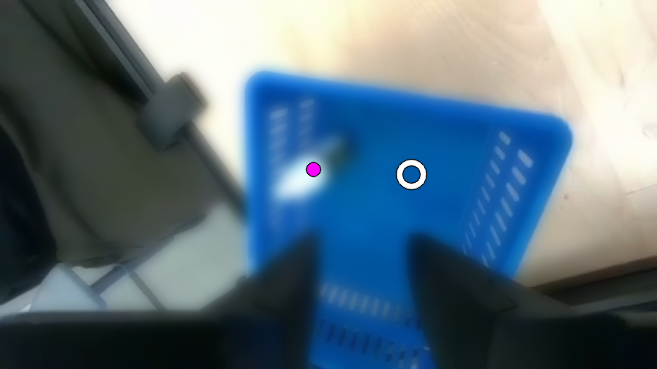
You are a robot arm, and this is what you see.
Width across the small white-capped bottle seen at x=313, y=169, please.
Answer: 1.9 cm
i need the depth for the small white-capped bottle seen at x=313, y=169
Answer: 15.9 cm
